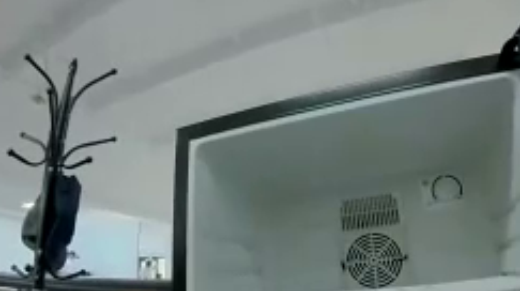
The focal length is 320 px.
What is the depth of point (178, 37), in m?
3.64
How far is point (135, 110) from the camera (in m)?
4.96
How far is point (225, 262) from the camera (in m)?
0.45
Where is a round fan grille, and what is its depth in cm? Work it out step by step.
Position in the image: (377, 257)
Edges: (354, 279), (392, 241)
Size in the image = sqrt((392 - 354)**2 + (279 - 241)**2) = 54 px
Actual size ~ 8.6 cm
Distance = focal length * actual size / size in the image = 320 * 8.6 / 54 = 51.0 cm
